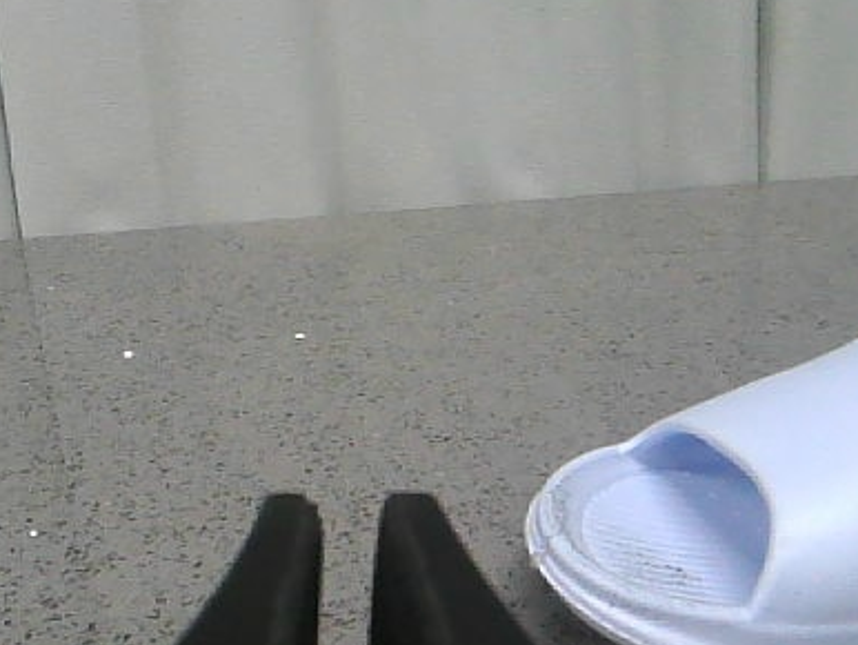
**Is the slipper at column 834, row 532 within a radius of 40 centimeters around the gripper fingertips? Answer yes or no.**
Yes.

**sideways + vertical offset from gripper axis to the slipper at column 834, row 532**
Right: 10.5 centimeters and down: 6.5 centimeters.

